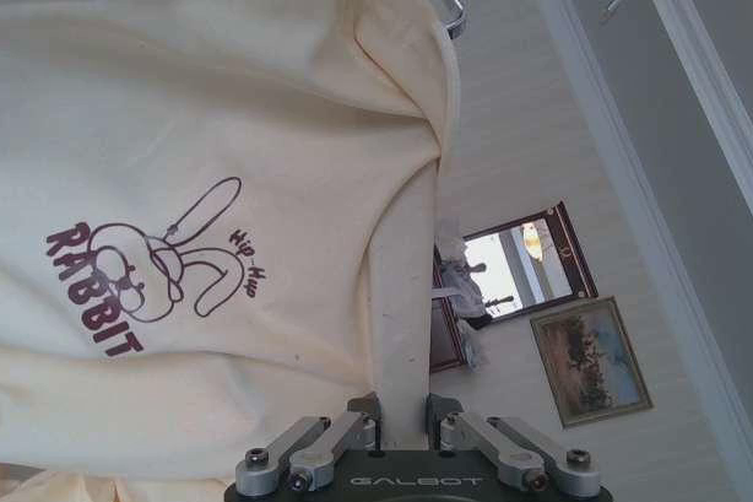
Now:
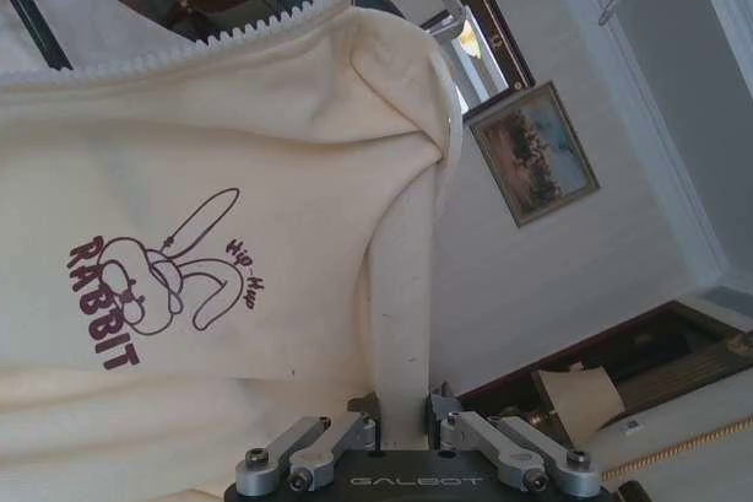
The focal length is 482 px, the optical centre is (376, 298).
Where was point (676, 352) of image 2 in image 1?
out of view
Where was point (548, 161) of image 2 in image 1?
[602, 369]
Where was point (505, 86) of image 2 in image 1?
[569, 292]
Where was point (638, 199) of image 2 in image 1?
[691, 428]
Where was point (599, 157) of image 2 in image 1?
[653, 377]
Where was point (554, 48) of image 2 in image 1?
[619, 269]
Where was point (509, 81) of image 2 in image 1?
[574, 289]
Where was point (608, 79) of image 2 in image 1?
[668, 306]
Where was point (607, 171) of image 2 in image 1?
[661, 392]
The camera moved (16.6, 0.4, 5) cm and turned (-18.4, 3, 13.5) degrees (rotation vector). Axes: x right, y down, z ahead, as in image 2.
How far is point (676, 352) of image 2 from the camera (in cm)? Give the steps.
In image 1: out of view, so can't triangulate
Depth ≈ 326.4 cm
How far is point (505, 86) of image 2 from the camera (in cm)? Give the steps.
In image 1: (569, 292)
Lens distortion: small
With the camera's turn undone = (569, 292) rotated by (18.4, -3, -13.5) degrees = (527, 88)
Shift in x = 527 - 505 = 22 px
Pixels from centre = 527 - 376 = 151 px
Depth = (focal length × move right - pixels from centre × move ahead) / shift = (482 × 16.6 - 151 × 5) / 22 = (8001.2 - 755) / 22 = 7246.2 / 22 = 329.4 cm
